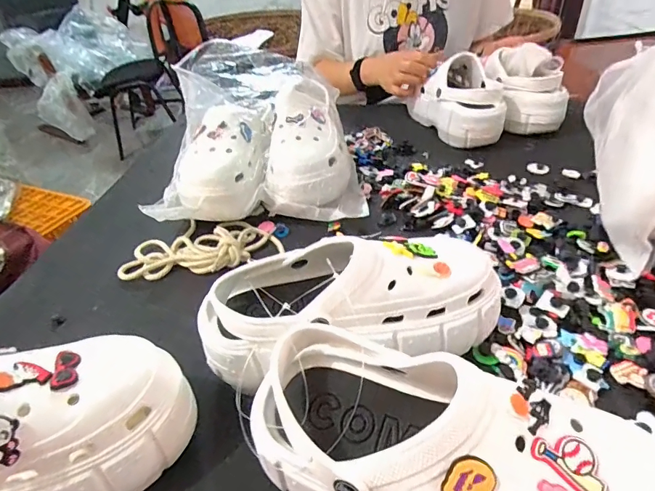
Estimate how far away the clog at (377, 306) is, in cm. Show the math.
Endpoints: (198, 335), (498, 277)
True size ≈ 25.9 cm
Apparent size = √((498 − 198)² + (335 − 277)²) = 306 px
Focal length ≈ 420 px
Depth = focal length × true size / apparent size = 420 × 25.9 / 306 = 35.5 cm
